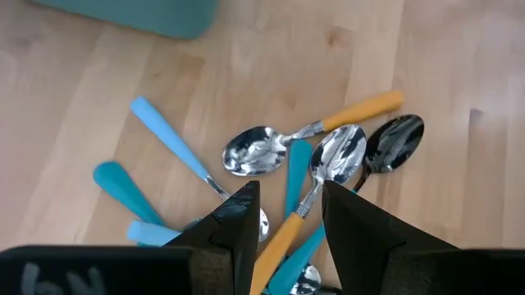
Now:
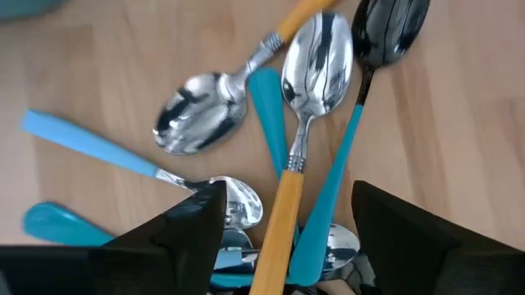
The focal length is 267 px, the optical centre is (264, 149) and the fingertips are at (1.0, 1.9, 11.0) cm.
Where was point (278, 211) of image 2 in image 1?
[277, 239]
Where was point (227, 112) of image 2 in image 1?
[276, 158]
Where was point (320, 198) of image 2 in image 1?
[305, 243]
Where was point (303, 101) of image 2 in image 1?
[322, 174]
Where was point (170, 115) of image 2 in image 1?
[236, 144]
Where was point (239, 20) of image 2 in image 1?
[299, 102]
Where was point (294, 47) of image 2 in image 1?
[330, 139]
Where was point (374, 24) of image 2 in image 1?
[381, 146]
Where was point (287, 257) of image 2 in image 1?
[271, 273]
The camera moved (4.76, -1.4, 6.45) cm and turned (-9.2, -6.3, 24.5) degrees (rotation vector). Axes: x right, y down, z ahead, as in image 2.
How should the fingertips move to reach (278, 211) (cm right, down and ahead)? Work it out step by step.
Same point in image 1: (277, 239)
Lens distortion: small
With the camera's turn undone = (277, 239) rotated by (9.2, 6.3, -24.5) degrees = (332, 177)
Parallax in x = 332 - 278 = 54 px
Pixels from centre = 332 - 264 = 68 px
Depth = (focal length * move right - pixels from centre * move ahead) / parallax = (267 * 4.76 - 68 * 6.45) / 54 = (1270.92 - 438.6) / 54 = 832.32 / 54 = 15.4 cm
Right of the camera = (x - centre x) * depth / focal length = (278 - 264) * 15.4 / 267 = 0.8 cm
Down from the camera = (y - centre y) * depth / focal length = (211 - 149) * 15.4 / 267 = 3.6 cm
Offset = (right, down, depth) - fingertips = (0.8, 3.6, 15.4) - (1.0, 1.9, 11.0) = (-0.2, 1.7, 4.4) cm
Is that point where the fingertips would close? no
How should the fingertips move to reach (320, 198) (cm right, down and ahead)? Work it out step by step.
Same point in image 1: (305, 243)
Lens distortion: small
With the camera's turn undone = (305, 243) rotated by (9.2, 6.3, -24.5) degrees = (359, 169)
Parallax in x = 359 - 320 = 39 px
Pixels from centre = 359 - 264 = 95 px
Depth = (focal length * move right - pixels from centre * move ahead) / parallax = (267 * 4.76 - 95 * 6.45) / 39 = (1270.92 - 612.75) / 39 = 658.17 / 39 = 16.9 cm
Right of the camera = (x - centre x) * depth / focal length = (320 - 264) * 16.9 / 267 = 3.5 cm
Down from the camera = (y - centre y) * depth / focal length = (198 - 149) * 16.9 / 267 = 3.1 cm
Offset = (right, down, depth) - fingertips = (3.5, 3.1, 16.9) - (1.0, 1.9, 11.0) = (2.5, 1.2, 5.9) cm
Is that point where the fingertips would close? no
